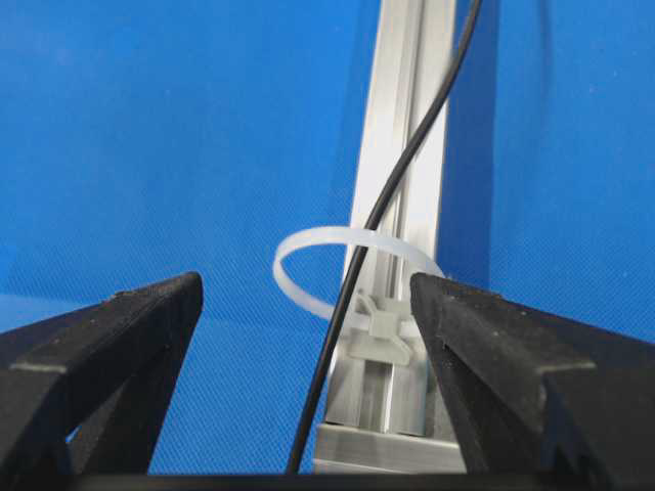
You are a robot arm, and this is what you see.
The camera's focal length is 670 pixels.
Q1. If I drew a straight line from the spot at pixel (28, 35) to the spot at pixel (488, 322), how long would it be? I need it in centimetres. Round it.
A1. 26 cm

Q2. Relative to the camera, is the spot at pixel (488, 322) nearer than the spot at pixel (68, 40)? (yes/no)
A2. yes

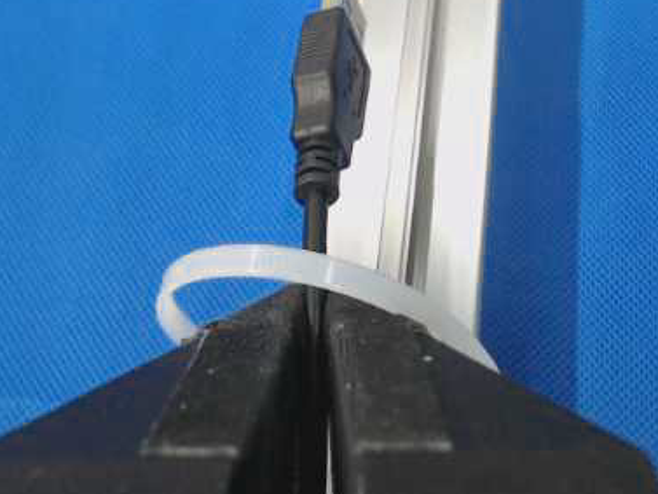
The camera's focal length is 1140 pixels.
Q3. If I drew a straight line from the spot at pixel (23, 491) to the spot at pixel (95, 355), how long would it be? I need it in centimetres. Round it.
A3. 15 cm

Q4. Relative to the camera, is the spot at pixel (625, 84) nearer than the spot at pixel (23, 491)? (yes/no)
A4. no

